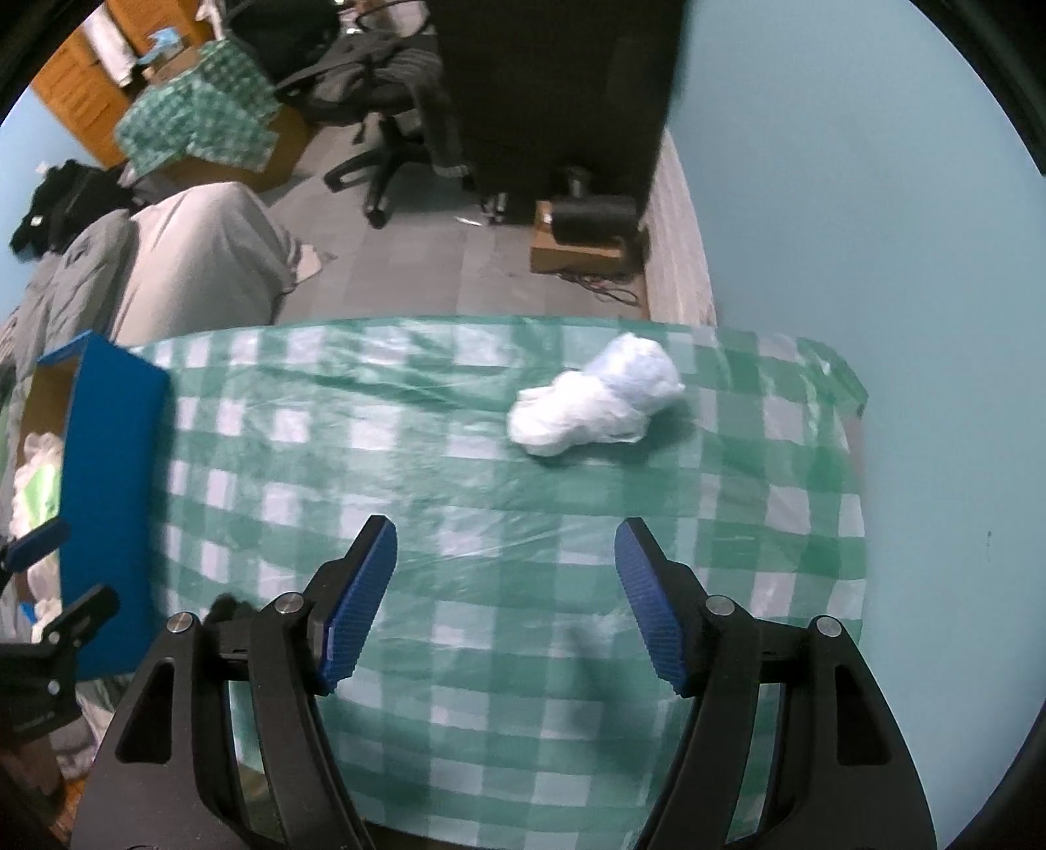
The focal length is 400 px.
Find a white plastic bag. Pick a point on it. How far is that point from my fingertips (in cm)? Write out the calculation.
Where the fingertips would meet: pixel (509, 535), depth ≈ 12.9 cm
White plastic bag: pixel (605, 403), depth ≈ 19.7 cm
Ahead = object depth - fingertip depth = 19.7 - 12.9 = 6.8 cm
Right of the fingertips ≈ 4.8 cm
Down from the fingertips ≈ -4.7 cm
Distance = sqrt(ahead^2 + right^2 + down^2) = sqrt(6.8^2 + 4.8^2 + (-4.7)^2) = 9.6 cm
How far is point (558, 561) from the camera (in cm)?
22.1
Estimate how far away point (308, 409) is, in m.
0.263
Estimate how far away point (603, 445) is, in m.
0.232
